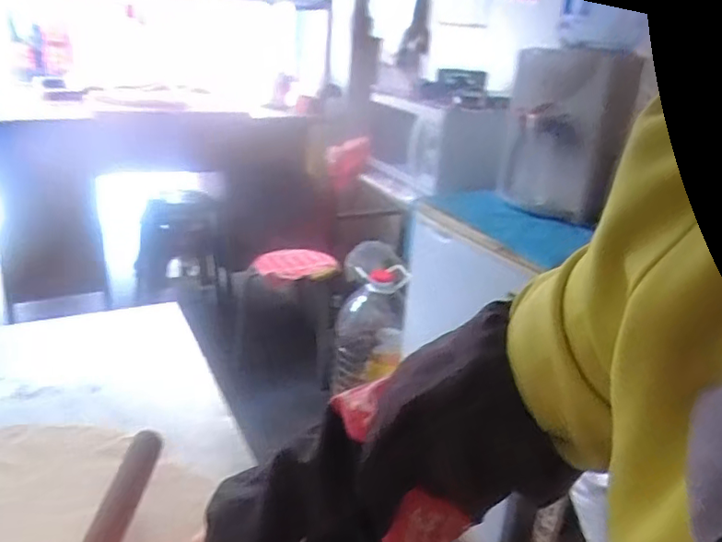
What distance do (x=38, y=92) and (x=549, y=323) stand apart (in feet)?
9.11

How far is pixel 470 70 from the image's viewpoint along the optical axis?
1.96 m

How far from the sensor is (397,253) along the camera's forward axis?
8.321ft

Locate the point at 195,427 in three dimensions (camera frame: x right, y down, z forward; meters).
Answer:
(-0.188, 0.178, 0.664)

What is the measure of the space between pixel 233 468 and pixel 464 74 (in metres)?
1.66

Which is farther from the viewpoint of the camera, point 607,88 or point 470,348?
point 607,88

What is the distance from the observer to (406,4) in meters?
2.57

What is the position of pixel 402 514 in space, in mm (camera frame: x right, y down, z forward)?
(26, 152, 363)

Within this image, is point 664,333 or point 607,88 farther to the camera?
point 607,88

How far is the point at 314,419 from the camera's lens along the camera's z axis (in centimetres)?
233.1

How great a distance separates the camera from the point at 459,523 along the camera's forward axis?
0.39m

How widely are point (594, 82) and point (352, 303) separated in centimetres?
107.1

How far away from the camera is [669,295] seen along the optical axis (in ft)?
0.69

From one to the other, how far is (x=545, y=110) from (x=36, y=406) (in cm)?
116.2

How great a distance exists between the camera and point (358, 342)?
83.49 inches

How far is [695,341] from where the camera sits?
8.05 inches

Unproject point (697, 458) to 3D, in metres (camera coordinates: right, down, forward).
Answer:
(0.115, 0.064, 0.199)

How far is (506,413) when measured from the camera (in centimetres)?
32.8

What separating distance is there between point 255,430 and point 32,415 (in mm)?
1585

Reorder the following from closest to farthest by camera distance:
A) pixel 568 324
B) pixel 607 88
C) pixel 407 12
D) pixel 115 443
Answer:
pixel 568 324, pixel 115 443, pixel 607 88, pixel 407 12

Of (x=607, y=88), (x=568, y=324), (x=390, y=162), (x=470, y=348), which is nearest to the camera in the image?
(x=568, y=324)

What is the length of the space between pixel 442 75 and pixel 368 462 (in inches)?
68.80

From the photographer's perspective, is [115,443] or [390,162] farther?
[390,162]
